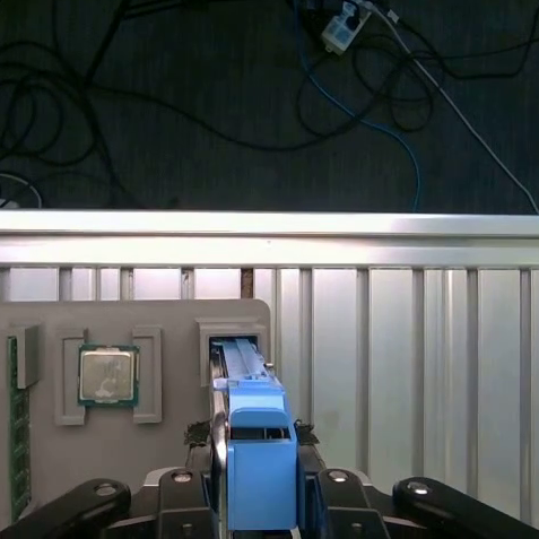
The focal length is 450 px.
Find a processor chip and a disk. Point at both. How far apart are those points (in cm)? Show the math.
Processor chip: at (106, 375), depth ≈ 27.2 cm
Disk: at (251, 392), depth ≈ 15.3 cm
Gap across the image ≈ 8.5 cm
Depth gap = 27.2 − 15.3 = 11.9 cm
Straight-line distance = √(gap across the image² + depth gap²) = √(8.5² + 11.9²) = 14.6 cm
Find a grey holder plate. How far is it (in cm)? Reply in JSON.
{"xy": [37, 324], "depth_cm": 27.9}
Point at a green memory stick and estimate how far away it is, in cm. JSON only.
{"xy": [17, 420], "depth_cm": 26.2}
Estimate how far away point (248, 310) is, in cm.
29.0
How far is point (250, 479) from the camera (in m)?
0.129
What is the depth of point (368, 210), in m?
1.144
